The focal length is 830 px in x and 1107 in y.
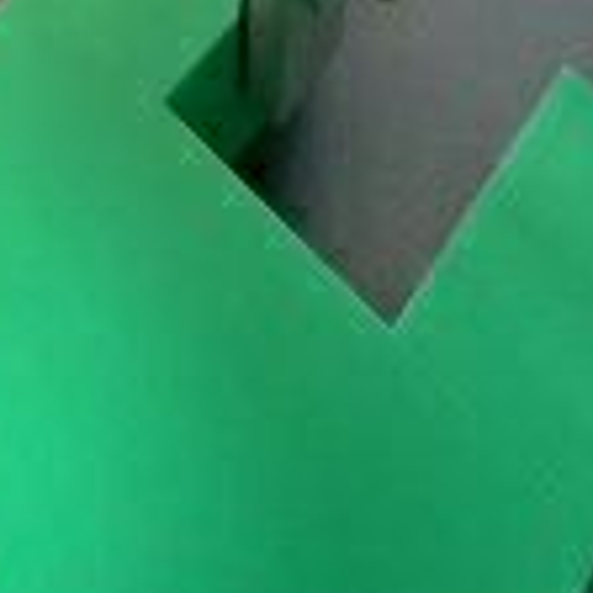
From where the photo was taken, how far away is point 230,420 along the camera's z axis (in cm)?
10.5

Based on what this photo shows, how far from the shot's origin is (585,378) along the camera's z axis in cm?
11.3

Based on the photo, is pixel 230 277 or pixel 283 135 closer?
pixel 230 277

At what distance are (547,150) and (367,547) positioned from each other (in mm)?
52

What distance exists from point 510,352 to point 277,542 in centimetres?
3.6

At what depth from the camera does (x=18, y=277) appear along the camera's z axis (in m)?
0.107

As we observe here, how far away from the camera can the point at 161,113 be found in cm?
11.9

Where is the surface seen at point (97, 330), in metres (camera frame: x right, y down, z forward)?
(-0.026, 0.003, 0.106)

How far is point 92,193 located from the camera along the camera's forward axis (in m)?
0.113

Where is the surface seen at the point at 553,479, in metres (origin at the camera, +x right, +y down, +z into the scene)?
(0.030, 0.016, 0.107)

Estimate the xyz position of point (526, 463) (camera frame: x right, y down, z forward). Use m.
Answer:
(0.027, 0.015, 0.107)

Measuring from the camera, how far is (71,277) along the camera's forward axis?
108mm

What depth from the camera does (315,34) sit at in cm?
13.3

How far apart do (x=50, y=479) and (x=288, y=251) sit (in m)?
0.038

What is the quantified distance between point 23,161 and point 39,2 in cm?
2.3

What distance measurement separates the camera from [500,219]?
11.9cm

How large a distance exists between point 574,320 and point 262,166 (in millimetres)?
59

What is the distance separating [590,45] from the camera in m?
0.171

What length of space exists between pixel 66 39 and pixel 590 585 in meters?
0.099

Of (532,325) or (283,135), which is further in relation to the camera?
(283,135)
